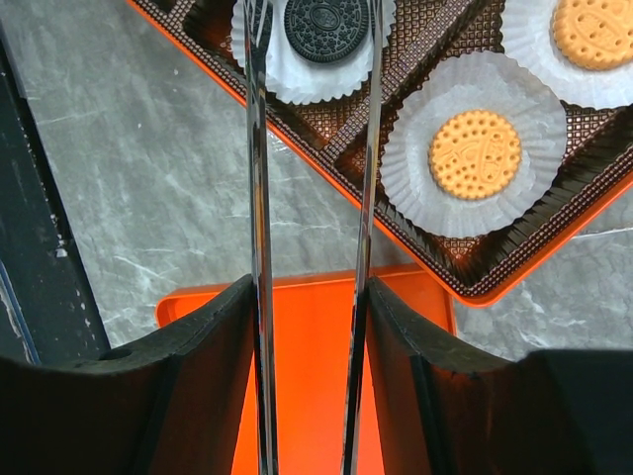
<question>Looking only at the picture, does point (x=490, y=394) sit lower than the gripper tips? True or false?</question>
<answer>True.</answer>
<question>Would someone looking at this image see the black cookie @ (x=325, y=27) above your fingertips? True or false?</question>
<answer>True.</answer>
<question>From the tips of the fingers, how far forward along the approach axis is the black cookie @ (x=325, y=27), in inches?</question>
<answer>5.6 inches.</answer>
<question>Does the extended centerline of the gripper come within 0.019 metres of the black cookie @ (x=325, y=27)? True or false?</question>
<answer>False.</answer>
